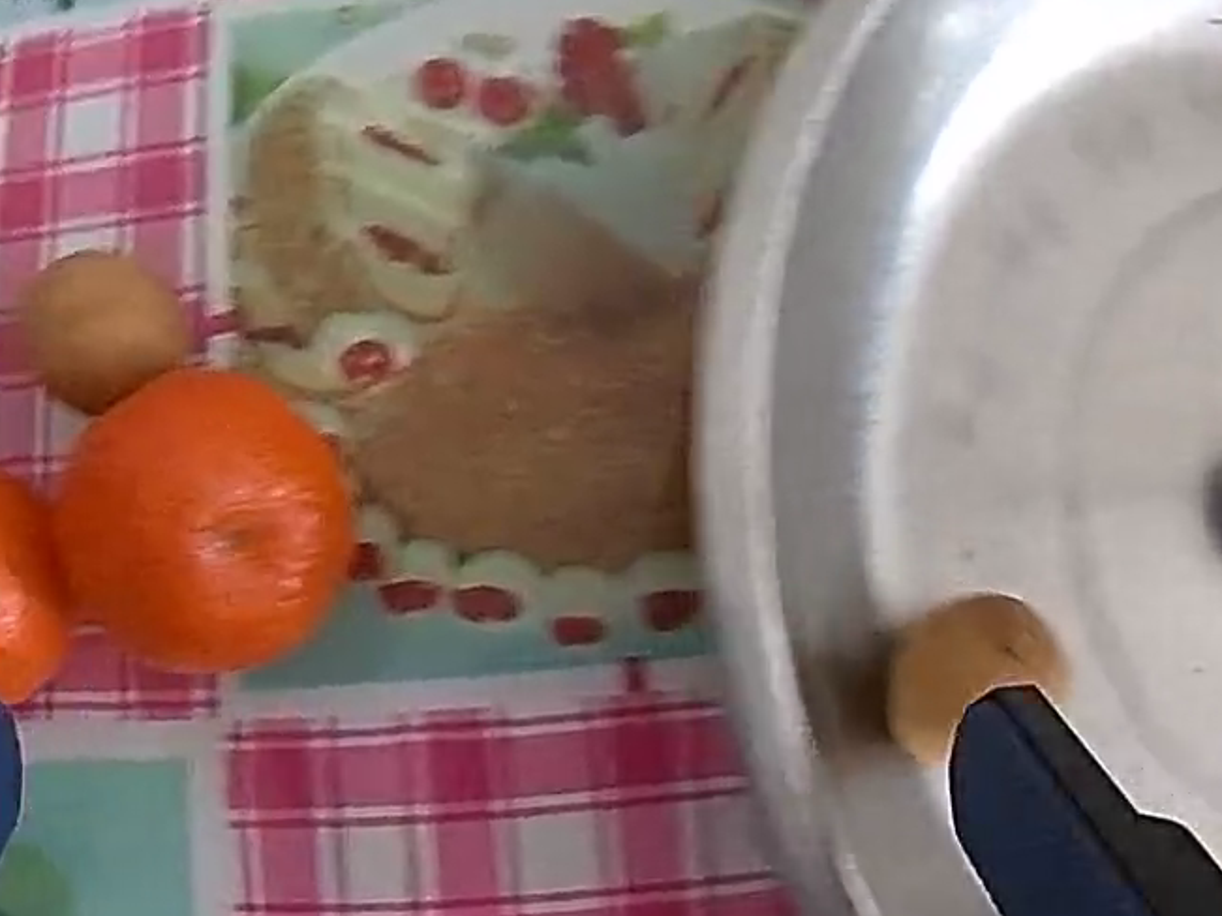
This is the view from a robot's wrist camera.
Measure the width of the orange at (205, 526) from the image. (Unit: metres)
The orange at (205, 526) measures 0.039 m across.
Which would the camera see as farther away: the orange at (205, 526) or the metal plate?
Of the two, the orange at (205, 526) and the metal plate, the farther is the metal plate.
